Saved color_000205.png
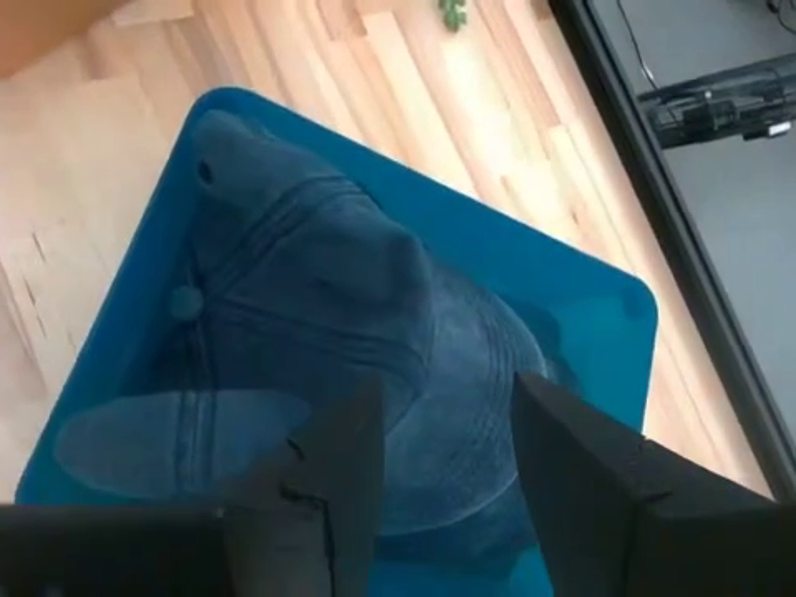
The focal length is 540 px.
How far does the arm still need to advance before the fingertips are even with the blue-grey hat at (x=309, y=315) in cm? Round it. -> 12 centimeters.
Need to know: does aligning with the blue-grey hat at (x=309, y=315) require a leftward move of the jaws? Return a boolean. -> True
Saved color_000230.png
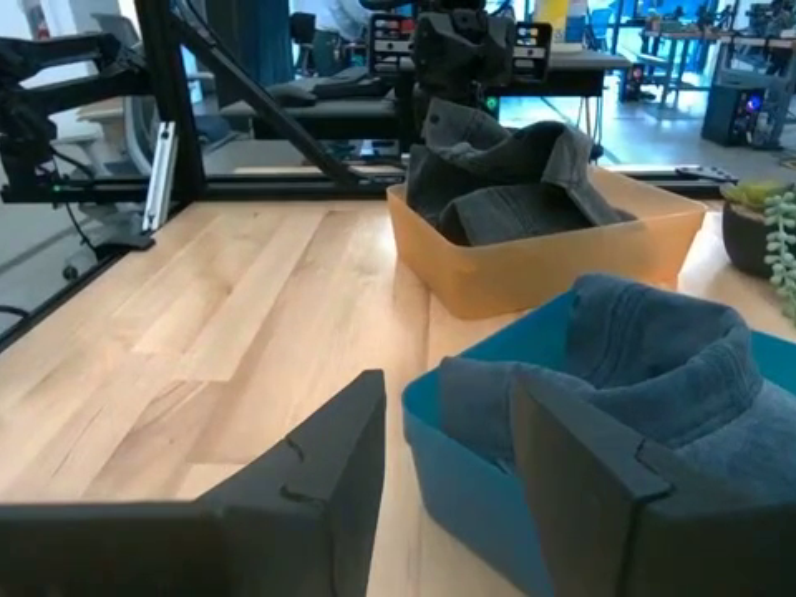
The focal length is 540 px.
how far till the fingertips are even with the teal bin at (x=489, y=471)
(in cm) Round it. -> 8 centimeters.
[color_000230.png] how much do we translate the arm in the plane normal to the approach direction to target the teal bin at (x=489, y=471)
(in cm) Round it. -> 2 centimeters to the right, 8 centimeters down.
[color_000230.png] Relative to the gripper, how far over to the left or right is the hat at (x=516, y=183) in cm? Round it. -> 8 centimeters to the right.
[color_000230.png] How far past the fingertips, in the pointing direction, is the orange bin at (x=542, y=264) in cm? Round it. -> 32 centimeters.
